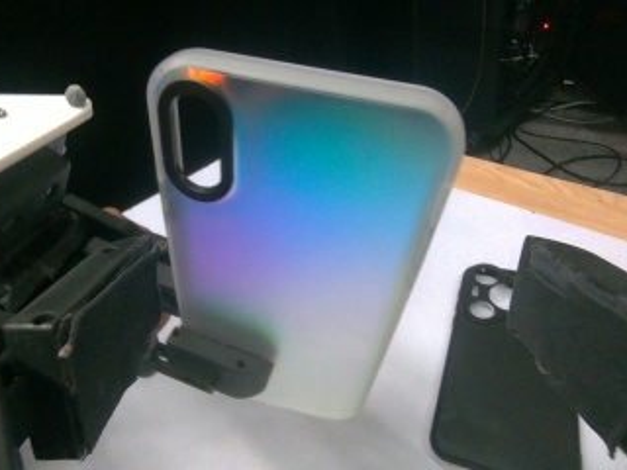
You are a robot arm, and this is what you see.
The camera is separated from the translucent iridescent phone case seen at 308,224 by 12.0 cm.
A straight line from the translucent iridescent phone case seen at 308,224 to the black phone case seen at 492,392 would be 21.6 cm long.
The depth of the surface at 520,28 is 167.9 cm.
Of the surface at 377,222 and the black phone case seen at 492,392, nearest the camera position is the surface at 377,222.
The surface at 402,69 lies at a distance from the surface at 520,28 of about 56.4 cm.
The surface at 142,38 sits 100.6 cm from the camera.
